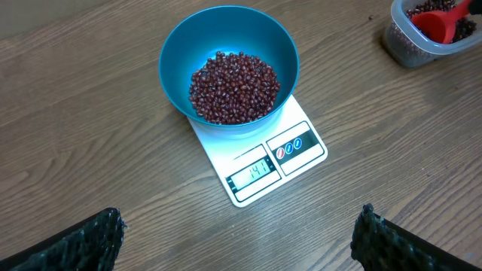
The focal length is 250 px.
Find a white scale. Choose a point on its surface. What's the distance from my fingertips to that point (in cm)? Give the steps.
Where the fingertips would meet: at (239, 222), depth ≈ 9.5 cm
White scale: at (260, 154), depth ≈ 34.1 cm
Ahead = object depth - fingertip depth = 34.1 - 9.5 = 24.6 cm
Right of the fingertips ≈ 2.6 cm
Down from the fingertips ≈ -0.8 cm
Distance = √(ahead² + right² + down²) = √(24.6² + 2.6² + (-0.8)²) = 24.7 cm
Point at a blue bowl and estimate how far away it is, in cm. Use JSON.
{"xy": [228, 29], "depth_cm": 34.2}
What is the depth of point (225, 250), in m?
0.320
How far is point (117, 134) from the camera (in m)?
0.370
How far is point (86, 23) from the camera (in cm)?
43.6
